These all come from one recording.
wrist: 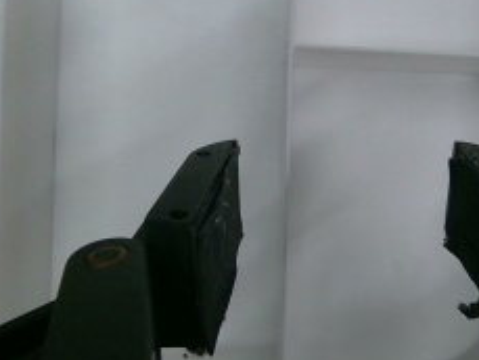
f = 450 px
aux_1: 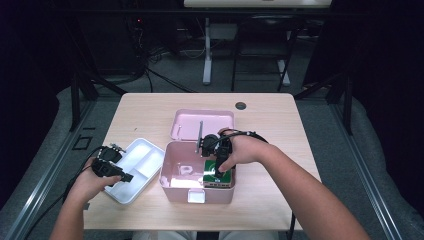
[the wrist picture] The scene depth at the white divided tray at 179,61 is 14.8 cm.
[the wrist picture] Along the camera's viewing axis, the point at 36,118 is 14.6 cm out.
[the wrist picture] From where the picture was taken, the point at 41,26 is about 14.7 cm away.
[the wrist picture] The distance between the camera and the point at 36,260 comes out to 15.0 cm.
